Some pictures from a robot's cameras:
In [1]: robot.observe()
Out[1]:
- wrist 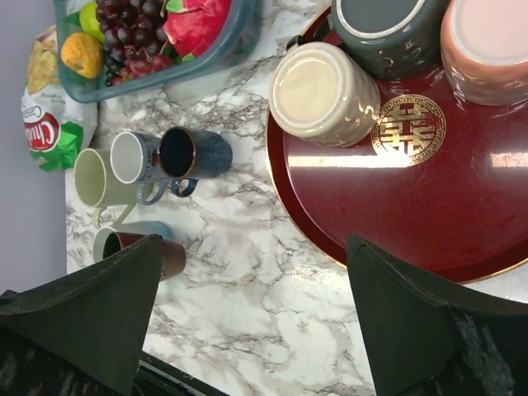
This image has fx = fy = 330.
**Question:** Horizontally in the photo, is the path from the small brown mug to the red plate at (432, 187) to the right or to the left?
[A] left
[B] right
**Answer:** [B]

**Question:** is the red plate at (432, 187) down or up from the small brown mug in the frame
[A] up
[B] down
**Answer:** [A]

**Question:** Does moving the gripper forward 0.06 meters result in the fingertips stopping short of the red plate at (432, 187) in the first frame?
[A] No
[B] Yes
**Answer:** [B]

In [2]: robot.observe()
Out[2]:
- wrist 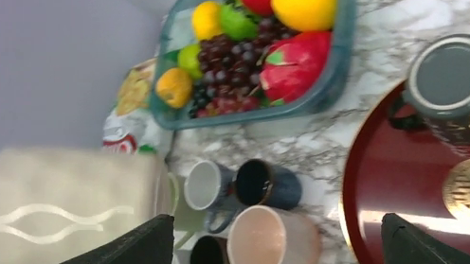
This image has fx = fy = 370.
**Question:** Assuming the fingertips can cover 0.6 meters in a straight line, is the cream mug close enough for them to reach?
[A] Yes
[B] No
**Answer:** [A]

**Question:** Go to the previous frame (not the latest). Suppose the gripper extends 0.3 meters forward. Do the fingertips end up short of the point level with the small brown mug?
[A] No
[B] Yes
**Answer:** [A]

